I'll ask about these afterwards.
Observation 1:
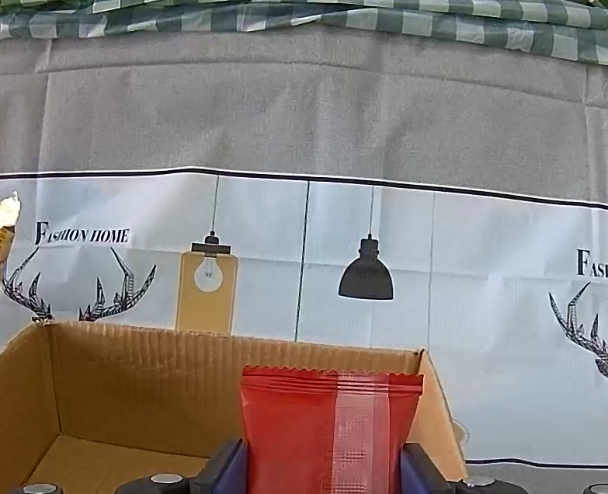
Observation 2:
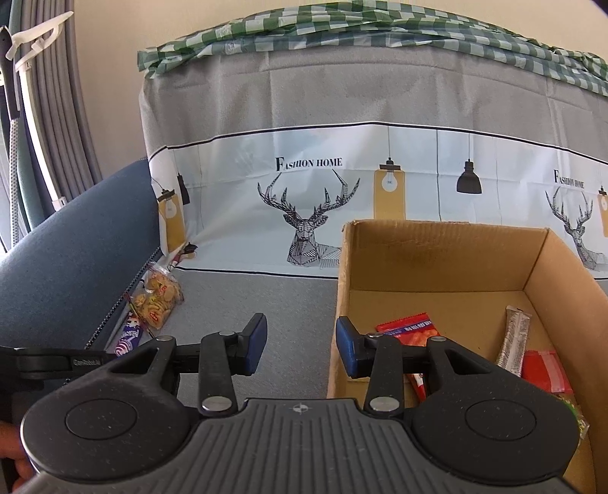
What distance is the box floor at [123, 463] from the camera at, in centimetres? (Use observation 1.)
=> 39.5 cm
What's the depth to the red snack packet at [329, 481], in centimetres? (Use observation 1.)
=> 12.5 cm
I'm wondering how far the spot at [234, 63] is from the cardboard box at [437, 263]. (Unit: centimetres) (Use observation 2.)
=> 50.4 cm
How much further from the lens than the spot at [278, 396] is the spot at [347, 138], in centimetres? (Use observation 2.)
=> 21.2 cm
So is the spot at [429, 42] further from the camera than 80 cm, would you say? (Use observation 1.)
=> no
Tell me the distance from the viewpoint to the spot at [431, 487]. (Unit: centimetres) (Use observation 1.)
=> 9.9 cm
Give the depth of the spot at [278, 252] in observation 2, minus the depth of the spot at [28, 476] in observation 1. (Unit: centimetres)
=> 12.7 cm
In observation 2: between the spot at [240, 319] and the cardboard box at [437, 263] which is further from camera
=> the spot at [240, 319]
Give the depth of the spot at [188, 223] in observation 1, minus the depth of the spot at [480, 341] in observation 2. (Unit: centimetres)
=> 34.7 cm
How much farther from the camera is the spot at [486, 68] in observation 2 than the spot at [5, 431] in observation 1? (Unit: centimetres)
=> 5.8 cm
